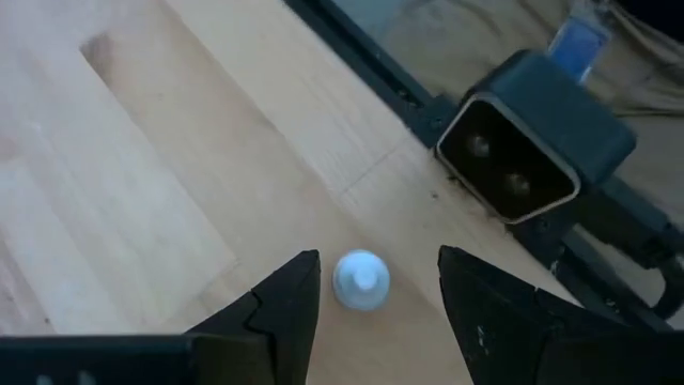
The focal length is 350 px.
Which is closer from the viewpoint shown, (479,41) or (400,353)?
(400,353)

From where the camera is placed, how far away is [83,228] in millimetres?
136

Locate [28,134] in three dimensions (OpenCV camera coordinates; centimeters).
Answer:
(-13.3, -2.6, 14.5)

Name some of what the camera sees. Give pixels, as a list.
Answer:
- small white-capped brown dropper bottle [359,280]

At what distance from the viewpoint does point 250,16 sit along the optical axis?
16.3 centimetres

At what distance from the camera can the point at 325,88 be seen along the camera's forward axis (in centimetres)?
15.7

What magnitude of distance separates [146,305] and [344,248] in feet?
0.256

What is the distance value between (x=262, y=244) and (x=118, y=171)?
6.7 cm

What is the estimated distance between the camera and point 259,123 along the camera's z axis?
0.151m

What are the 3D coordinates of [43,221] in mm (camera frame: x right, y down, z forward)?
(-120, 10, 136)

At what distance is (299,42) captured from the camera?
0.531 feet

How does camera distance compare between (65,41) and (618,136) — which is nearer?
(618,136)

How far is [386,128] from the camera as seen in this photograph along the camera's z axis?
0.152m

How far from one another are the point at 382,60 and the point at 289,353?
0.136m

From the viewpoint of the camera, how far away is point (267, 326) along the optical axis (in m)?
0.060

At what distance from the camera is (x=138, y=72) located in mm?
153

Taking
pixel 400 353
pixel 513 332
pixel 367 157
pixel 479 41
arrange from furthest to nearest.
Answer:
pixel 479 41 → pixel 367 157 → pixel 400 353 → pixel 513 332

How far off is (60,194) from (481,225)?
0.562 feet
